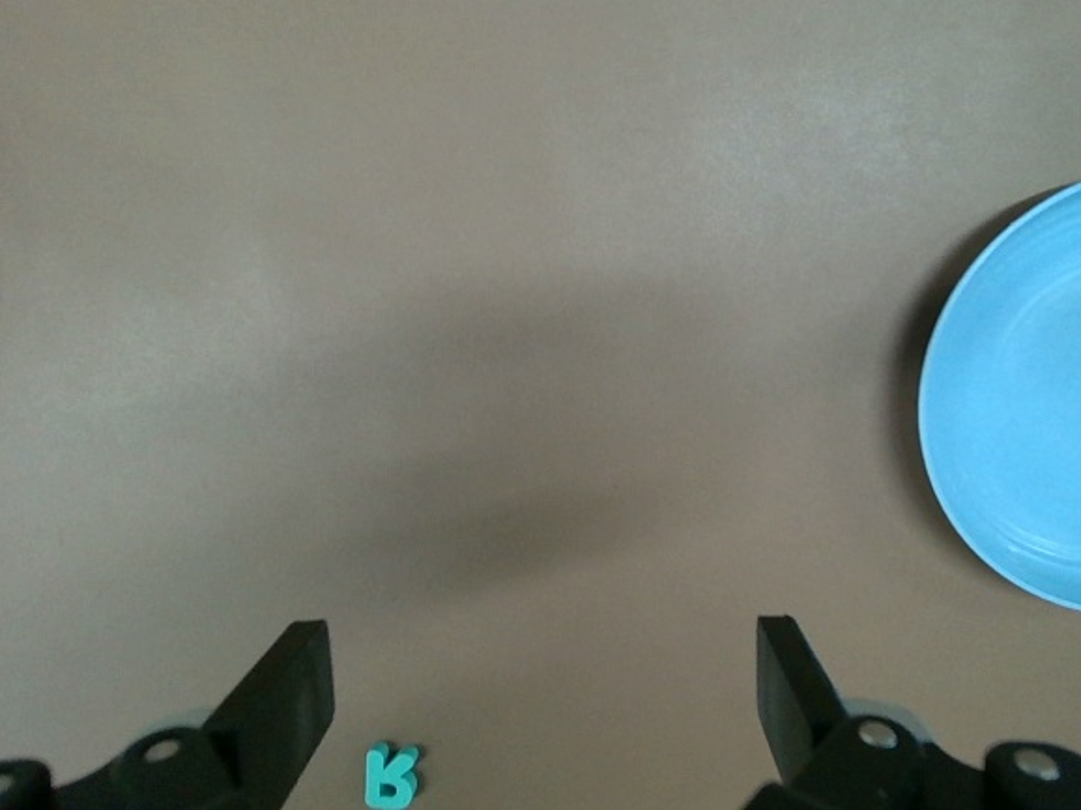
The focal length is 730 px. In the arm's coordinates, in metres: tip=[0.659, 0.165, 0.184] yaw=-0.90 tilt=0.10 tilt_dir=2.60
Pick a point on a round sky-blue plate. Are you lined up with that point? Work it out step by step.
Round sky-blue plate: pixel (1066, 388)
Where the gripper would land: (602, 430)
Offset right in the image ~ 0.212 m
Offset up in the image ~ 0.021 m
Image right, in the arm's axes = (cos(yaw), sin(yaw)) = (cos(-0.90), sin(-0.90)) = (0.622, -0.783)
Image up, in the arm's axes = (-sin(yaw), cos(yaw)) = (0.783, 0.622)
Move = offset right * image right + offset up * image up = 0.212 * (0.622, -0.783) + 0.021 * (0.783, 0.622) = (0.148, -0.153) m
New position = tip + move = (0.659, 0.165) + (0.148, -0.153) = (0.807, 0.012) m
Distance to move = sqrt(0.148**2 + (-0.153)**2) = 0.213 m
Lined up (within 0.02 m)? 0.213 >= 0.02, so no
